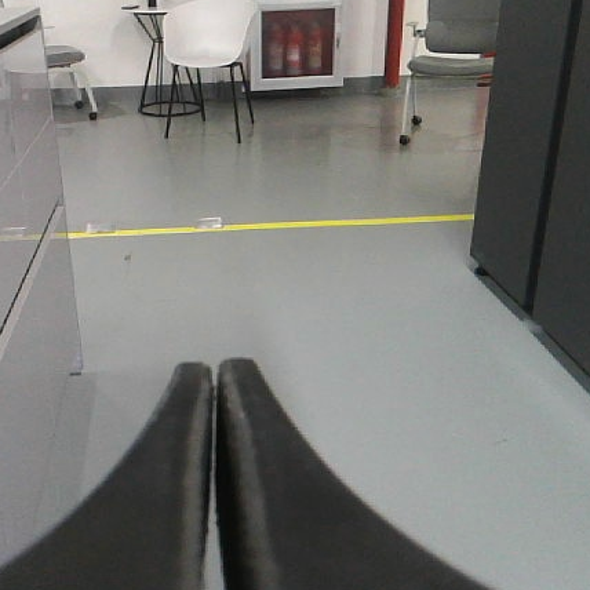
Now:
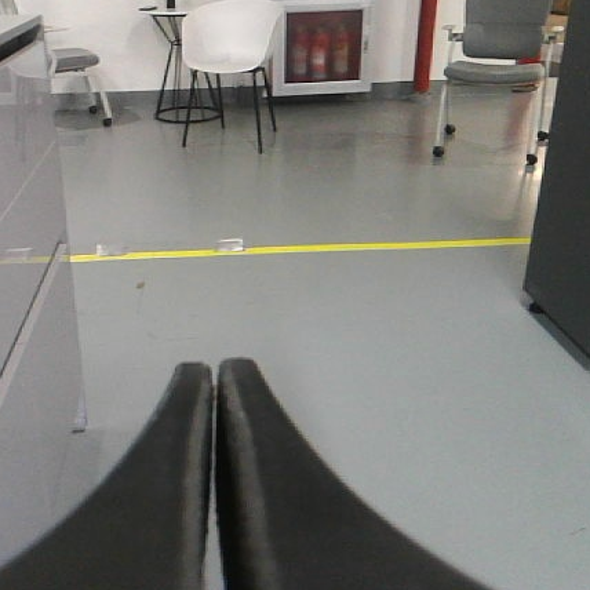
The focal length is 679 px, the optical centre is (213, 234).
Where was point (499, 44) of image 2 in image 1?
[460, 40]
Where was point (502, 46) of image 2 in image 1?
[462, 41]
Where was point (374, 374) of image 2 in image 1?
[335, 326]
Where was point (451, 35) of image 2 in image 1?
[415, 31]
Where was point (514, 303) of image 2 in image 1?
[464, 268]
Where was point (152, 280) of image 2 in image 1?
[138, 254]
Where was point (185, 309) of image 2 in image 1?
[168, 277]
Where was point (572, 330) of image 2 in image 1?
[509, 286]
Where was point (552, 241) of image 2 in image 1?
[492, 210]
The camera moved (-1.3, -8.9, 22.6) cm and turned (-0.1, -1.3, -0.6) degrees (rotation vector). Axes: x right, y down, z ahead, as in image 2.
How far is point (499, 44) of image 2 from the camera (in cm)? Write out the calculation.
Same point in image 1: (460, 40)
Lens distortion: small
Corrected for the turn = (460, 40) rotated by (0.1, 1.3, 0.6) degrees = (480, 40)
Parallax in x = 480 - 499 = -19 px
Pixels from centre = 480 - 213 = 267 px
Depth = (focal length · move right - pixels from centre · move ahead) / parallax = (679 · (-1.3) - 267 · 22.6) / (-19) = (-882.7 - 6034.2) / (-19) = -6916.9 / (-19) = 364.0 cm
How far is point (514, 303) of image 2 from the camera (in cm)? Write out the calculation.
Same point in image 1: (464, 268)
Lens distortion: small
Corrected for the turn = (464, 268) rotated by (0.1, 1.3, 0.6) degrees = (481, 270)
Parallax in x = 481 - 514 = -33 px
Pixels from centre = 481 - 213 = 268 px
Depth = (focal length · move right - pixels from centre · move ahead) / parallax = (679 · (-1.3) - 268 · 22.6) / (-33) = (-882.7 - 6056.8) / (-33) = -6939.5 / (-33) = 210.3 cm
